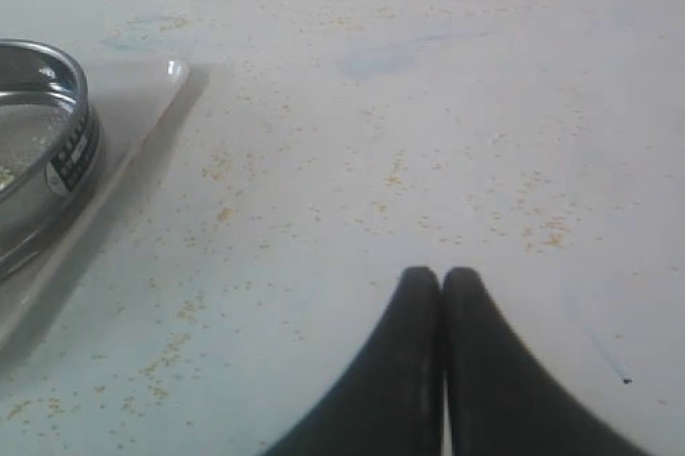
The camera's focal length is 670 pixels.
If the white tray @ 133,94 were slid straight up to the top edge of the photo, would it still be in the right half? no
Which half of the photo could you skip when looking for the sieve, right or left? right
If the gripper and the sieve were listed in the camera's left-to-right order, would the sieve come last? no
